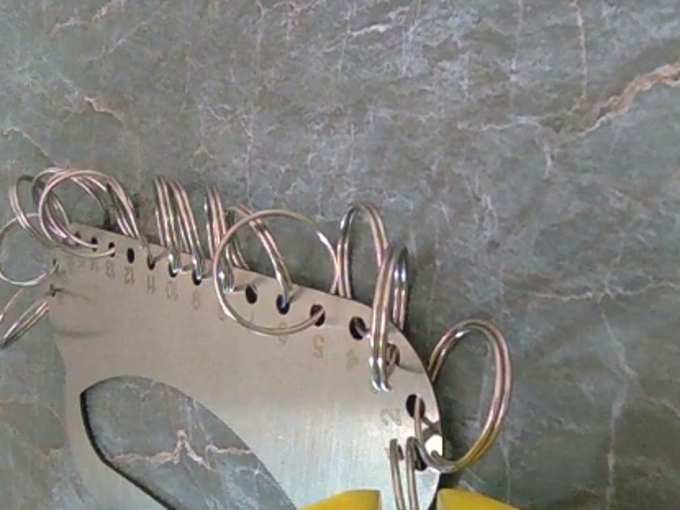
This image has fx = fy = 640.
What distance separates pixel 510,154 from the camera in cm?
9.5 cm
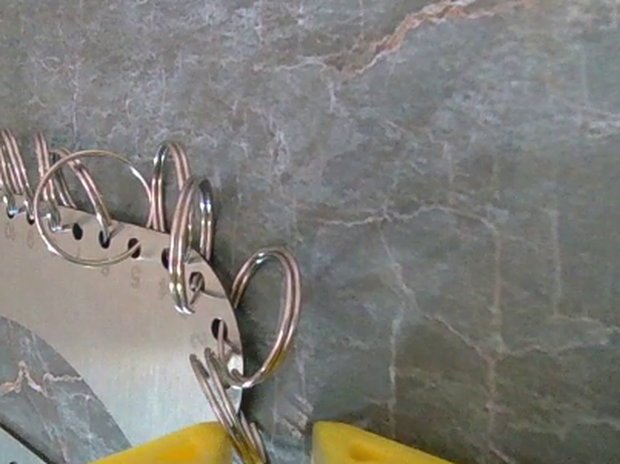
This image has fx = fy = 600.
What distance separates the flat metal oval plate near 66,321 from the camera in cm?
13.6 cm
